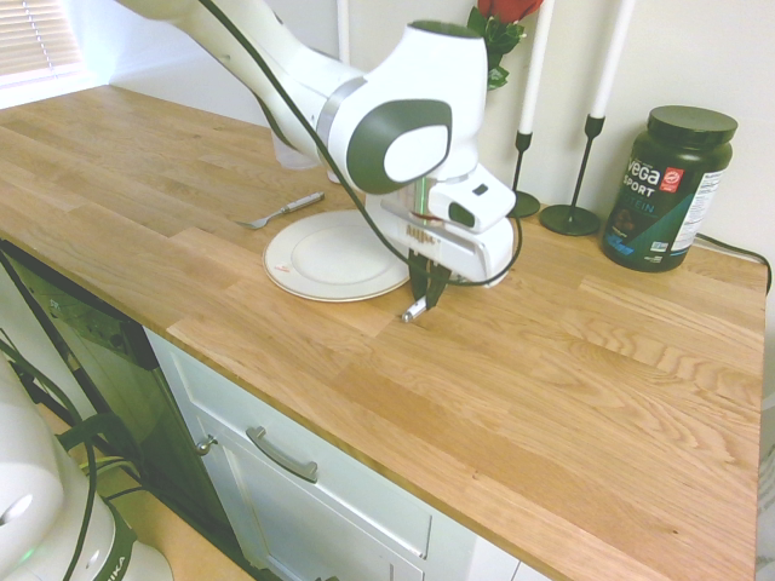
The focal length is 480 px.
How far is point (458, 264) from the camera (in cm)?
55.0
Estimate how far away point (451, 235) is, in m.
0.537
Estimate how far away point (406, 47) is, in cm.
40.0
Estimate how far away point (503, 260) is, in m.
0.518
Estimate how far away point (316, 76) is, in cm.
42.0
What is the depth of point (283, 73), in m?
0.427
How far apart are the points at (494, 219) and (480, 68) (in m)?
0.140
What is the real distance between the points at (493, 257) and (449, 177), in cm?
9.5
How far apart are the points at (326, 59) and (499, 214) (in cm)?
22.0
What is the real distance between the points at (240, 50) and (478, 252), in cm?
29.6
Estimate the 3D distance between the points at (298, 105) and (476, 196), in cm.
19.1
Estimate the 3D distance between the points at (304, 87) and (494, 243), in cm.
23.6
